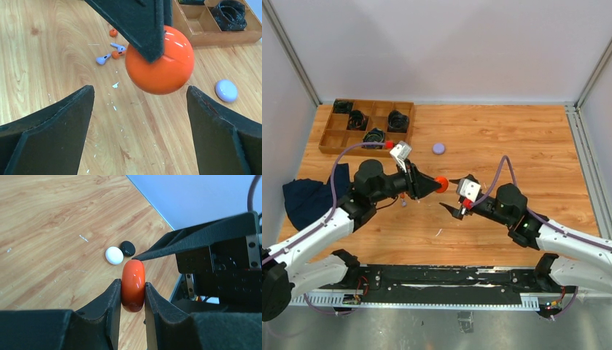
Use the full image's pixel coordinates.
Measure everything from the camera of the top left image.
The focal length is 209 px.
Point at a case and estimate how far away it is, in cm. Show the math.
Location: (160, 68)
Endpoints: (131, 79), (191, 46)
Span in the image = sqrt((191 - 131)**2 + (79 - 46)**2) = 68 px
True span ~ 4.8 cm
Distance = focal length * true span / span in the image = 209 * 4.8 / 68 = 14.8 cm
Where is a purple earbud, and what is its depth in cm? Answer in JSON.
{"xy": [102, 61], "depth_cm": 37.6}
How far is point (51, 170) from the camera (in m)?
0.086
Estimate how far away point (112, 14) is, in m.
0.132
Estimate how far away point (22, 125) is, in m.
0.078
